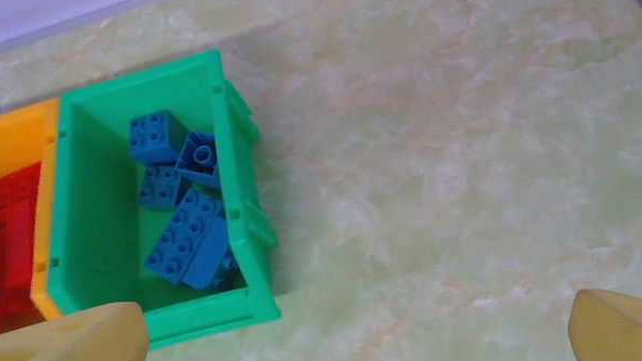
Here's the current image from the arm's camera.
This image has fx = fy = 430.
**Question:** What's nearer the fingertips, the orange bin at (19, 123) or the green bin at (241, 206)?
**Answer:** The green bin.

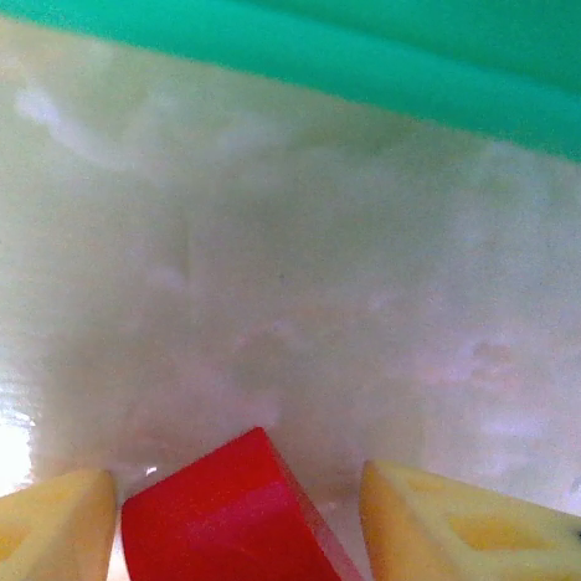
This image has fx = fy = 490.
**Question:** What's nearer the fingertips, the green container at (348, 56) or the red lego at (225, 520)?
**Answer:** The red lego.

